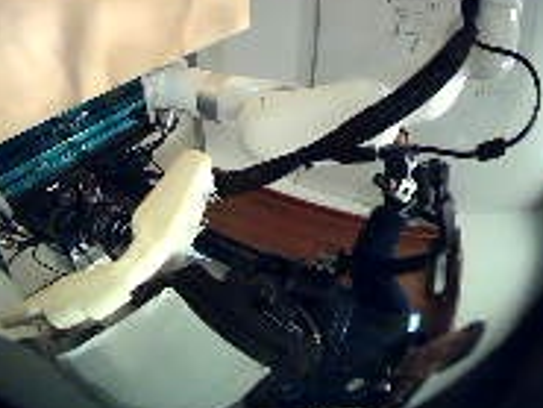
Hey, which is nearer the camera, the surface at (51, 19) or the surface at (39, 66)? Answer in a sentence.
In the depth comparison of the surface at (51, 19) and the surface at (39, 66), the closer one is the surface at (51, 19).
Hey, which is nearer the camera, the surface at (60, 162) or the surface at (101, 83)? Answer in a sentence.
In the depth comparison of the surface at (60, 162) and the surface at (101, 83), the closer one is the surface at (101, 83).
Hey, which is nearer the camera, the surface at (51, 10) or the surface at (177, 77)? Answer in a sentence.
In the depth comparison of the surface at (51, 10) and the surface at (177, 77), the closer one is the surface at (51, 10).
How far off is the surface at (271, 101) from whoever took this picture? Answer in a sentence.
The distance between the lens and the surface at (271, 101) is 29.5 cm.
